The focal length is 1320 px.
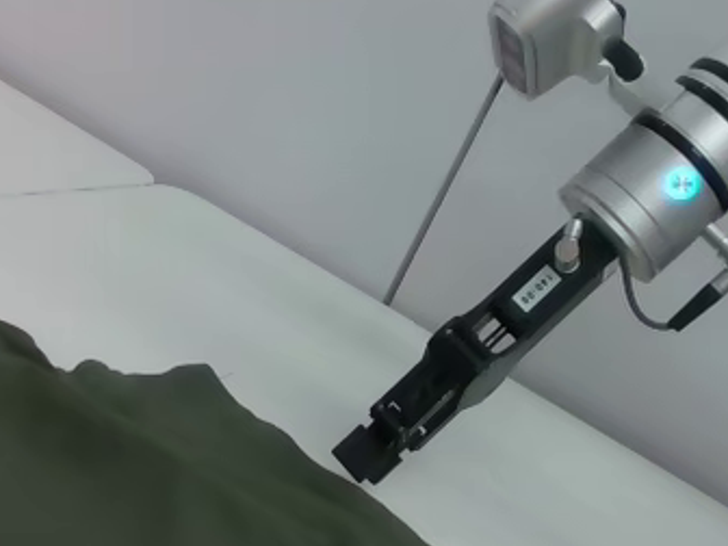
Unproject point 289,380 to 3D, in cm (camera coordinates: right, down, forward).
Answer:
(-3.9, 5.6, 68.9)

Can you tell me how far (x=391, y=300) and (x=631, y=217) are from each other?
373 millimetres

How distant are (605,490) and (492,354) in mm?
232

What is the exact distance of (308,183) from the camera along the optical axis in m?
0.917

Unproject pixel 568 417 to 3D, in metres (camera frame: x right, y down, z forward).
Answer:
(0.133, 0.094, 0.860)

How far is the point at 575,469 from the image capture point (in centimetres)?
77.0

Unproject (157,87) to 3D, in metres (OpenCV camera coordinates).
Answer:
(-0.148, -0.133, 0.946)

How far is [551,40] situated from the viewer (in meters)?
0.592

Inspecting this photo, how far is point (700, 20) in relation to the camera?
2.690ft

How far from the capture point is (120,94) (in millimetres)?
956

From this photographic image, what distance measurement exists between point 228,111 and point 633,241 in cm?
44.5

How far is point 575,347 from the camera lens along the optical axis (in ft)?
2.858

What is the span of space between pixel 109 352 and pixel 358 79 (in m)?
0.347

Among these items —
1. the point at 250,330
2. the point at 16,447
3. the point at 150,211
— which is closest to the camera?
the point at 16,447

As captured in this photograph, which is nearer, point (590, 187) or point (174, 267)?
point (590, 187)

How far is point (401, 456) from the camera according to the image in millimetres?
605

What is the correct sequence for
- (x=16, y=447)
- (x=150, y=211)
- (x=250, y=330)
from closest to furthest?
(x=16, y=447)
(x=250, y=330)
(x=150, y=211)

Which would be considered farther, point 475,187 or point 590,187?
point 475,187

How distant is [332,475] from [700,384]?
1.149 ft

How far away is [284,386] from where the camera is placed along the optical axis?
676 mm

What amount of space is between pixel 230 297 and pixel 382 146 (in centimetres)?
18.6

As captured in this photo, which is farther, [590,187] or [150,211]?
[150,211]

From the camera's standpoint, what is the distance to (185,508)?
1.632 ft
